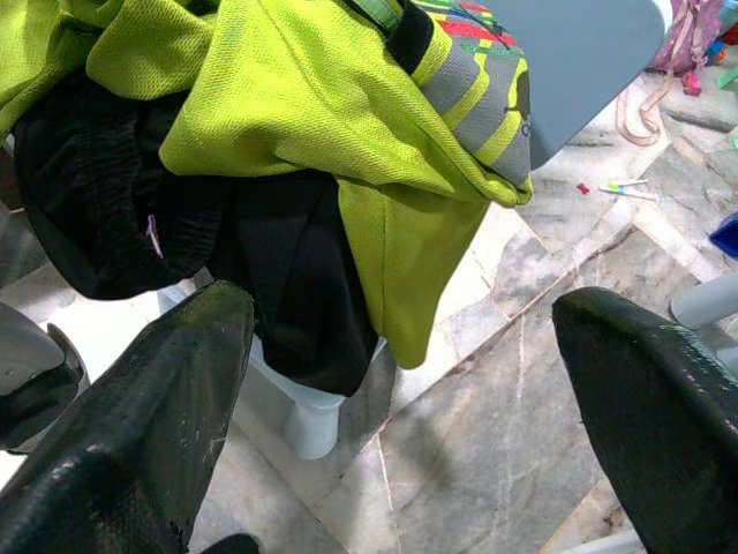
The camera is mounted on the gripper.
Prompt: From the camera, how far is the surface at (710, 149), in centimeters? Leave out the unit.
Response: 119.4

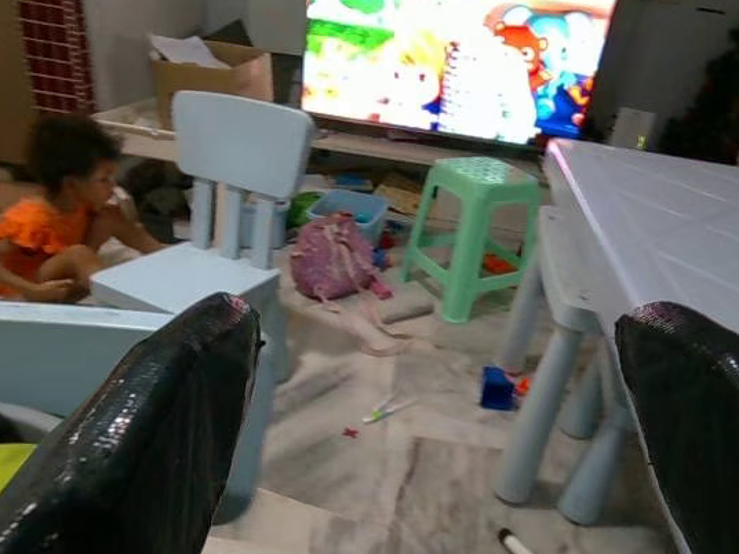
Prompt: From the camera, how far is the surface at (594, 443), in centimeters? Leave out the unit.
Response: 99.5

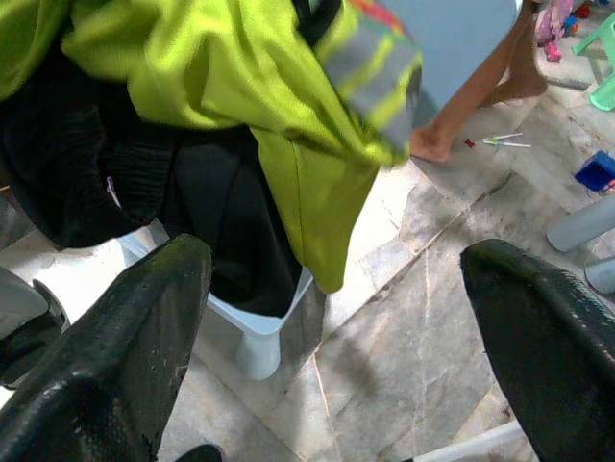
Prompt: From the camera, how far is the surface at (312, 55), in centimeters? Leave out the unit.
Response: 21.0

